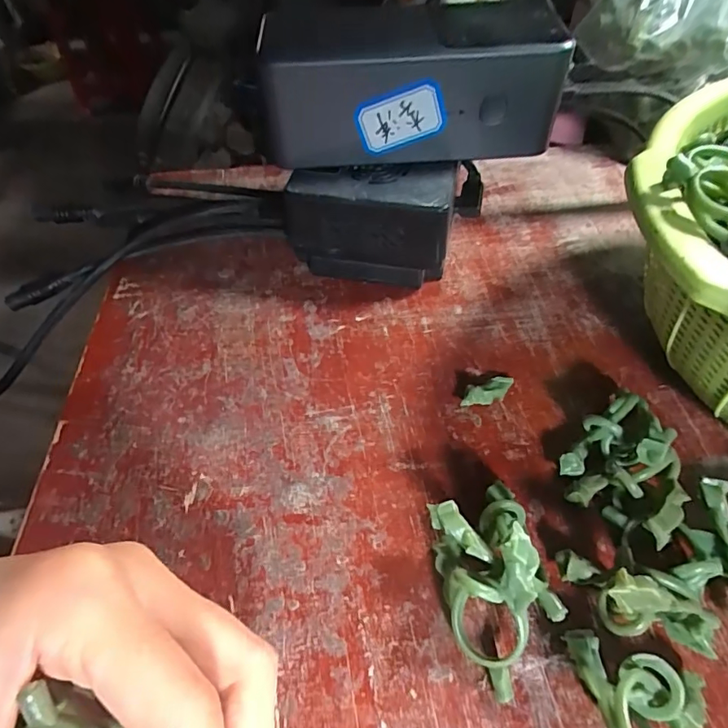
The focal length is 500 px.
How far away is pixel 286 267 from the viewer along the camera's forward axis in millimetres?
266

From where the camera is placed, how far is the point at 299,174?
9.19 inches

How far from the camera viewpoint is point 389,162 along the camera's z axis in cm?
23.1

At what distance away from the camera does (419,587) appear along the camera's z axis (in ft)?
0.551

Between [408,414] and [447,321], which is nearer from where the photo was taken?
[408,414]

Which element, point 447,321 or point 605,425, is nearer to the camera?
point 605,425

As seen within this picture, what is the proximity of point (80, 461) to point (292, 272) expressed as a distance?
0.133 metres

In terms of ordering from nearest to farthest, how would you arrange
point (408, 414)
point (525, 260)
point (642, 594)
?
point (642, 594)
point (408, 414)
point (525, 260)

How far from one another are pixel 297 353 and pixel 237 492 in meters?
0.070

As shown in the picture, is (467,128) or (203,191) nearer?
(467,128)

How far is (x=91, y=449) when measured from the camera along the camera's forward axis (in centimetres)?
20.3

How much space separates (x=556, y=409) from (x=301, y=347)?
116mm

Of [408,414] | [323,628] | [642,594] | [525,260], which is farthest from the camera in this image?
[525,260]

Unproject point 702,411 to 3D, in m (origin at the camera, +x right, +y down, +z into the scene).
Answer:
(0.140, 0.020, 0.205)

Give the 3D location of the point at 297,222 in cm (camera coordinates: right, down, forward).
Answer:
(-3.2, -6.8, 23.9)

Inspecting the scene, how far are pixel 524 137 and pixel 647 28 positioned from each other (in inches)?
4.92

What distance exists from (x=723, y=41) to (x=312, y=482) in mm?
307

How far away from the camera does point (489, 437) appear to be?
0.201m

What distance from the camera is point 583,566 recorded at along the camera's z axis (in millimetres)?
160

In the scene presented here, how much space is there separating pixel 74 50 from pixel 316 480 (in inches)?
107.54

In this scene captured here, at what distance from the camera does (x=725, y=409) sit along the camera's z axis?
0.563ft

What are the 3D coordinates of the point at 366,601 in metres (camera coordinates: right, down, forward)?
(0.001, 0.079, 0.166)

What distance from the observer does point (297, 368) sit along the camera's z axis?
0.226 meters
